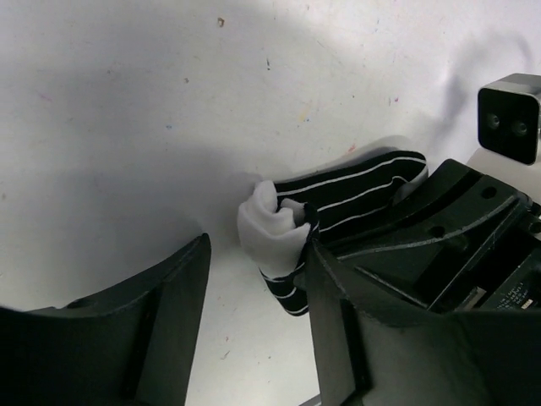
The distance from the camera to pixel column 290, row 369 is 0.27 m.
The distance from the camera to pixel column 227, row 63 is 0.12 m.
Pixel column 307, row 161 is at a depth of 0.17 m.
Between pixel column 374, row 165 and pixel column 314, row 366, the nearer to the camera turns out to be pixel column 374, row 165.
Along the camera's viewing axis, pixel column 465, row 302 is 0.17 m out.
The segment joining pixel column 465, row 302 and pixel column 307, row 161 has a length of 0.11 m.
